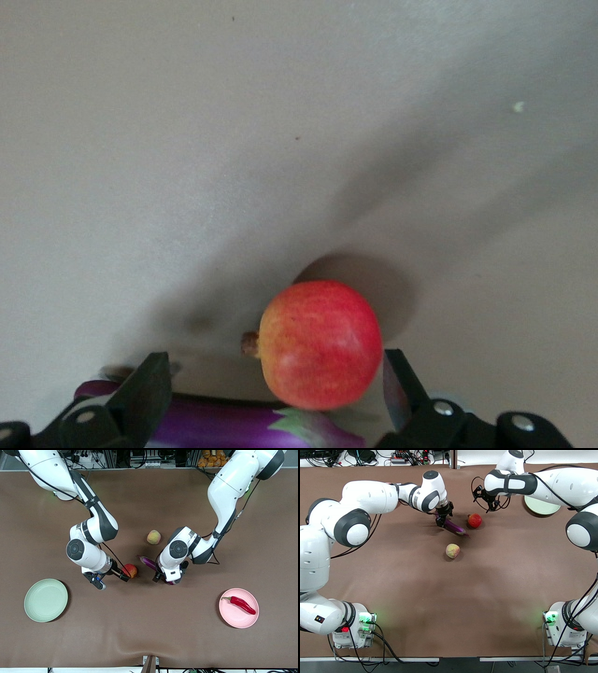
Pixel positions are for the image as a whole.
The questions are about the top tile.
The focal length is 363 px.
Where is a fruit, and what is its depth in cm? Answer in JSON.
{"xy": [320, 345], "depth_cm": 19.6}
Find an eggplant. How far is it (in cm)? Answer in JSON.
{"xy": [215, 425], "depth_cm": 28.3}
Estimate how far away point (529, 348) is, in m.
0.23
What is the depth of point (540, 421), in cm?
9.4
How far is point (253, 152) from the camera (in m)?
0.23
